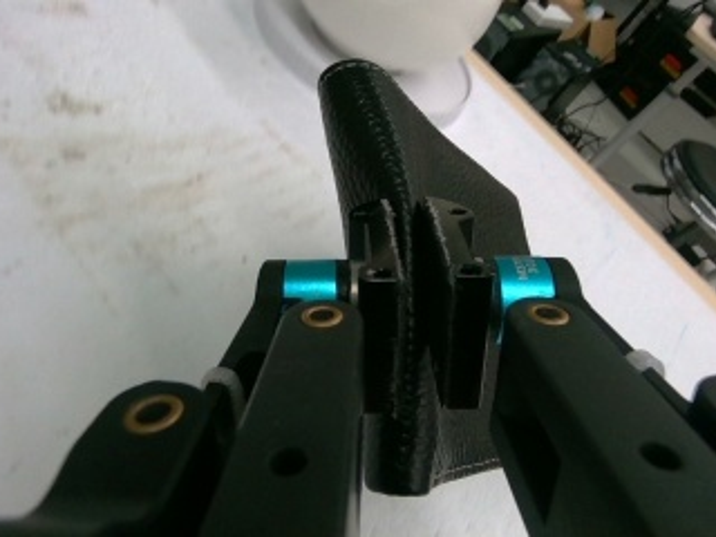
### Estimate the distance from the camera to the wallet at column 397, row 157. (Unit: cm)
12.6

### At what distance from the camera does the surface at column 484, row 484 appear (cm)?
19.8

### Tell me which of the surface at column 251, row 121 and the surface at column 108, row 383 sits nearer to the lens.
surface at column 108, row 383

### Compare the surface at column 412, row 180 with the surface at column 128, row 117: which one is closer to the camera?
surface at column 412, row 180

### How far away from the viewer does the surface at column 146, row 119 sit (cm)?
23.3

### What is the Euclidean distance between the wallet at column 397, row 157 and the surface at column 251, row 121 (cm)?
16.1

